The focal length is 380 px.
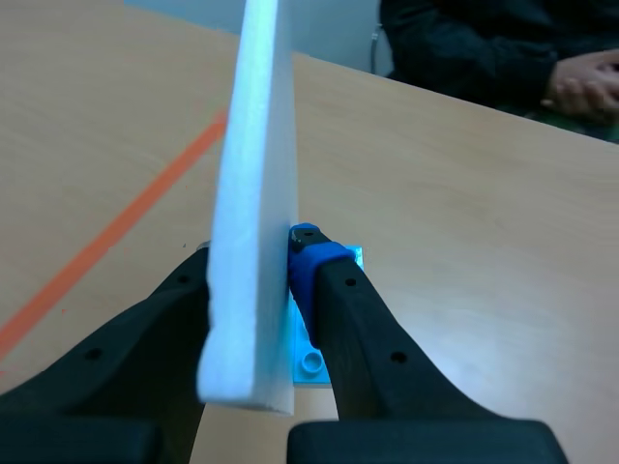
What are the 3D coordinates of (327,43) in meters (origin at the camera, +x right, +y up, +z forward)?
(0.034, 0.534, 1.073)

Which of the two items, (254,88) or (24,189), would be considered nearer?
(254,88)

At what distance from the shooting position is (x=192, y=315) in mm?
89

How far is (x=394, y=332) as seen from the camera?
7.3 centimetres

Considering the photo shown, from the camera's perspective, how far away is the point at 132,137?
1.401 feet

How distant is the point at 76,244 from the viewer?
33.7 cm

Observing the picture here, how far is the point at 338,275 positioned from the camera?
0.095m

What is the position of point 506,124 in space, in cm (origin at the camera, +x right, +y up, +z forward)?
(24.5, 13.6, 48.1)

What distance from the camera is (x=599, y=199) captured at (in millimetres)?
409

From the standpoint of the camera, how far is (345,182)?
404 millimetres

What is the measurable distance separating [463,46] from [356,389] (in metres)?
0.685

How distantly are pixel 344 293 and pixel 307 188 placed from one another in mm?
315

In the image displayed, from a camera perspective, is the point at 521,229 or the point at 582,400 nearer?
the point at 582,400

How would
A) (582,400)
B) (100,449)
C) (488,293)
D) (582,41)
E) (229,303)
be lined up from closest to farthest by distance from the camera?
1. (100,449)
2. (229,303)
3. (582,400)
4. (488,293)
5. (582,41)

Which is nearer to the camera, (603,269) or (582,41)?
(603,269)

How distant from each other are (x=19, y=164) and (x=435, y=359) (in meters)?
0.449

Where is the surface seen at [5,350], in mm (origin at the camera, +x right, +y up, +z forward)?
(-231, -90, 278)

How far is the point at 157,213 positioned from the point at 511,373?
339 millimetres

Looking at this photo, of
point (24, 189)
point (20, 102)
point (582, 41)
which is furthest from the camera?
point (582, 41)

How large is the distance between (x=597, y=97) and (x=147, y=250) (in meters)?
0.647

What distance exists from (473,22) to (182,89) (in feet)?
1.599

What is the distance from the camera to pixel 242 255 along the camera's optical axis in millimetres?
75

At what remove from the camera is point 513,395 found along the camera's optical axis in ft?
0.923
